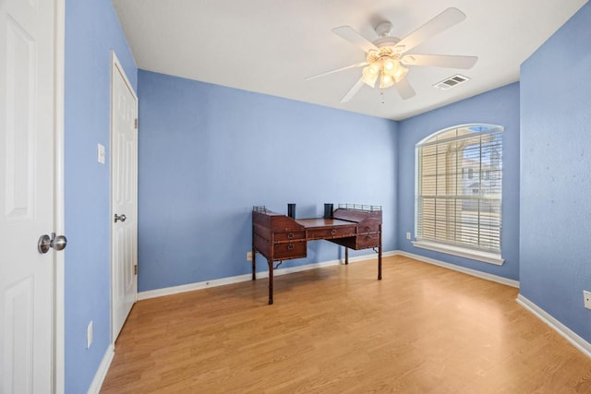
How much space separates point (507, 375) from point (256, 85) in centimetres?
338

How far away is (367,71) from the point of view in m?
1.94

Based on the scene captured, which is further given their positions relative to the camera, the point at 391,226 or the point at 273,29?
the point at 391,226

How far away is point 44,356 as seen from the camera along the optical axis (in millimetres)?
866

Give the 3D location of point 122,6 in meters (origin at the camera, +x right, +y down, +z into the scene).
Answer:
(-1.25, -1.38, 1.72)

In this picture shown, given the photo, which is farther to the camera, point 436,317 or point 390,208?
point 390,208

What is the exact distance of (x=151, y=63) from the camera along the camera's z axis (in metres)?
2.42

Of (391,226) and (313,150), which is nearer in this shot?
(313,150)

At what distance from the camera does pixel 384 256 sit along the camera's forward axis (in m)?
4.17

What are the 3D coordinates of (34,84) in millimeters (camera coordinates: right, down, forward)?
(-909, -393, 827)

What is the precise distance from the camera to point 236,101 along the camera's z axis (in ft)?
9.80

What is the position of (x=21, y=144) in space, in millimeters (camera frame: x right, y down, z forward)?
(-888, -171, 770)

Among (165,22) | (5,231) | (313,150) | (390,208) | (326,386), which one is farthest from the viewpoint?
(390,208)

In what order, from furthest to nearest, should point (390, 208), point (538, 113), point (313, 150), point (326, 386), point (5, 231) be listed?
point (390, 208) → point (313, 150) → point (538, 113) → point (326, 386) → point (5, 231)

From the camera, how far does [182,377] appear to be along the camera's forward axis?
1.46 m

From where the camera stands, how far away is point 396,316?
219 cm

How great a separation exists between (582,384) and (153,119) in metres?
3.97

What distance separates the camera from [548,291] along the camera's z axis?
82.0 inches

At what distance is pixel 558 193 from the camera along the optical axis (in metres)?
2.00

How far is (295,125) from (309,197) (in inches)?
42.1

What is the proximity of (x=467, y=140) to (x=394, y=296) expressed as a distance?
2532mm

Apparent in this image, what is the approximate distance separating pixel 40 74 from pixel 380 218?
3.10m

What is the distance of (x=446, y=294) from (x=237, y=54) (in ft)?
11.0
